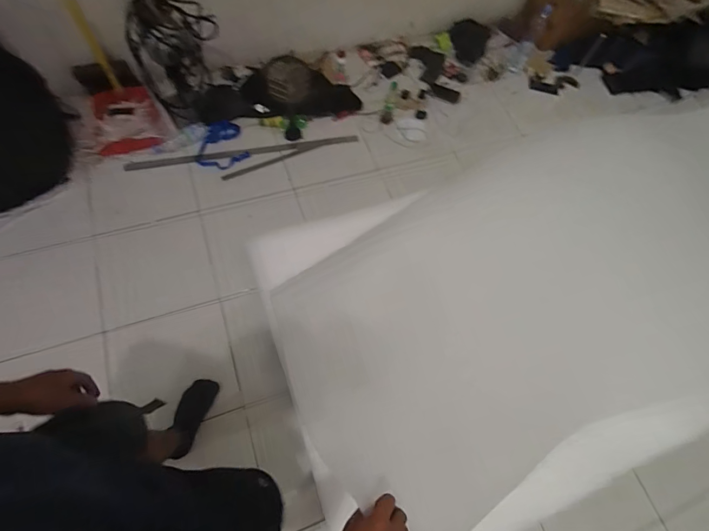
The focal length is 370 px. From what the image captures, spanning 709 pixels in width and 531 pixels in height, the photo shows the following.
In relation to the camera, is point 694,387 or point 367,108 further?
point 367,108

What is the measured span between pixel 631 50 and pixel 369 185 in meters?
1.635

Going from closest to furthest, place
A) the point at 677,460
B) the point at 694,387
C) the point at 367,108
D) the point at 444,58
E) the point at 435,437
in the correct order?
the point at 435,437 → the point at 694,387 → the point at 677,460 → the point at 367,108 → the point at 444,58

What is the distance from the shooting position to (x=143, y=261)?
1406 mm

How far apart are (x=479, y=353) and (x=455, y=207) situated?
1.355 ft

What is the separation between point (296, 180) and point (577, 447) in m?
1.393

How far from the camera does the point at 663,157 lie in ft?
5.636

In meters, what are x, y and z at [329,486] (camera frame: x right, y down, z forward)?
(-0.079, 0.693, 1.145)

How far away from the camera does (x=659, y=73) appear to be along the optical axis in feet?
6.588

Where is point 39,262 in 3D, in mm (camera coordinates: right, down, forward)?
(-1137, -11, 1321)

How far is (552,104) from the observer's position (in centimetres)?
199.9

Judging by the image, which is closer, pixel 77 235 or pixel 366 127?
pixel 77 235

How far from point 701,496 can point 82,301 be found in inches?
88.77

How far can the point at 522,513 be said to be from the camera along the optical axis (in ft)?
3.309

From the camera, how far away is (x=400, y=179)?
165.1cm

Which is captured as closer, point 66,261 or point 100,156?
point 66,261

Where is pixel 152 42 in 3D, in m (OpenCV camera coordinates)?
(-0.693, -0.763, 1.256)

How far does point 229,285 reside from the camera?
1395 millimetres

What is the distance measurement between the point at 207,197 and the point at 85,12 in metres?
0.728

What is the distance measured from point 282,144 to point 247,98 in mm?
349

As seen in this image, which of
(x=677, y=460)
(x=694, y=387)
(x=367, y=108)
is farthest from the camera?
(x=367, y=108)

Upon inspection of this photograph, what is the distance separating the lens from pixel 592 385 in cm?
107.8

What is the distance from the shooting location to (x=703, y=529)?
117.9 cm
